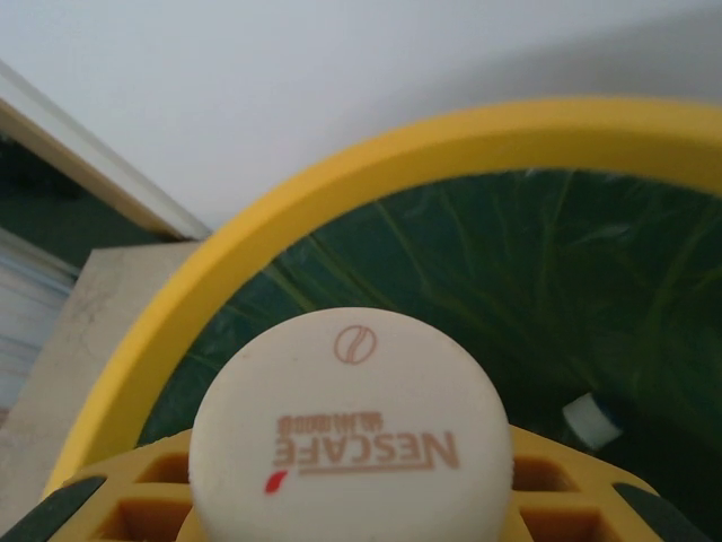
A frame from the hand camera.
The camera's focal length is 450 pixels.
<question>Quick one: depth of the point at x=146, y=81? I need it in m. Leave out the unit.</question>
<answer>0.44</answer>
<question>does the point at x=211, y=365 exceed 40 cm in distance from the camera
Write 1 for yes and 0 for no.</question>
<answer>0</answer>
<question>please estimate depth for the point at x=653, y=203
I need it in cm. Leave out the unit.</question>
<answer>14</answer>
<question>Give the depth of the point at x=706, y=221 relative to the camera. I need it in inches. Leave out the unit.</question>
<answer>5</answer>
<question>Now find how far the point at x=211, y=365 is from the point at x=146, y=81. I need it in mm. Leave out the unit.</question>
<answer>373</answer>
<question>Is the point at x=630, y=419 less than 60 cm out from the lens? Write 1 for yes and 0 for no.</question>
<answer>1</answer>
